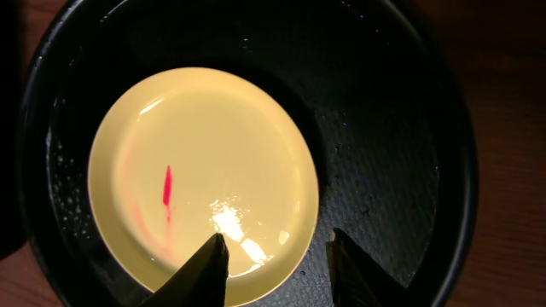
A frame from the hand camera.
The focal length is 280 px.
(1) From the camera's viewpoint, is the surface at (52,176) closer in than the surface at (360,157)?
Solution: no
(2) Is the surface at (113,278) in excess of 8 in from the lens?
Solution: yes
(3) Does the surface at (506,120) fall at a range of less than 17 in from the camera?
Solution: yes
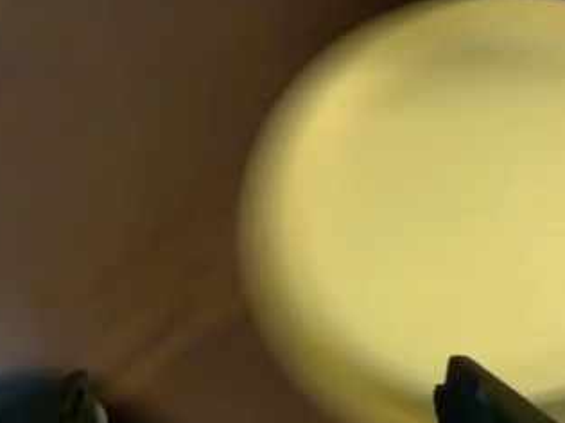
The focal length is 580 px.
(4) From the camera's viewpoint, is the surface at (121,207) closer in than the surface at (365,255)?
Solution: no
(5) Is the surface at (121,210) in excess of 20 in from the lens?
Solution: no
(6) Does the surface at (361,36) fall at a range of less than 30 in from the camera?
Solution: yes
